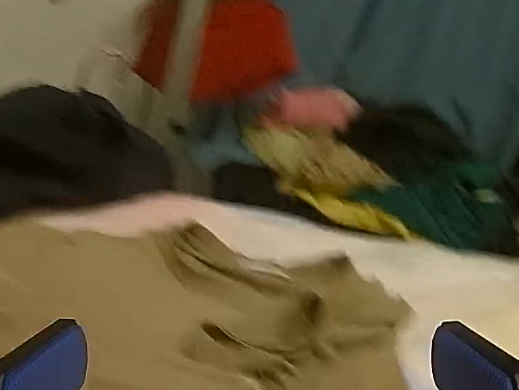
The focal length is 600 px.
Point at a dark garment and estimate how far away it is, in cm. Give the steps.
Pixel: (409, 141)
Opposite edges: (364, 109), (443, 167)
Apparent span = sqrt((443 - 364)^2 + (167 - 109)^2) = 98 px
True span: about 25.9 cm
Distance = focal length * true span / apparent span = 600 * 25.9 / 98 = 158.6 cm
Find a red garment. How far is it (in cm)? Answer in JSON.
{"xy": [248, 50], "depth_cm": 134.4}
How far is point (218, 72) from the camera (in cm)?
136.2
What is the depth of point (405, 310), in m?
0.574
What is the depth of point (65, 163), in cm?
63.1
